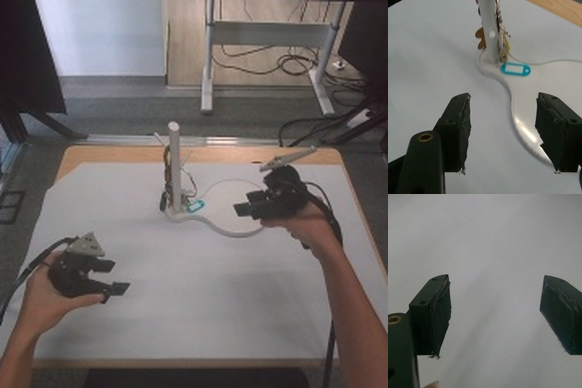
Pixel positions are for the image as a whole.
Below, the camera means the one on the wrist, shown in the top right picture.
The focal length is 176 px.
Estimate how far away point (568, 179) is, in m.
0.215
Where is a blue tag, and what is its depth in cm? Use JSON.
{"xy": [515, 69], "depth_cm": 28.9}
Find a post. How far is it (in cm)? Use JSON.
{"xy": [490, 30], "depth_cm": 24.1}
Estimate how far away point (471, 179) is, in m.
0.230
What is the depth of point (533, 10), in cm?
37.0
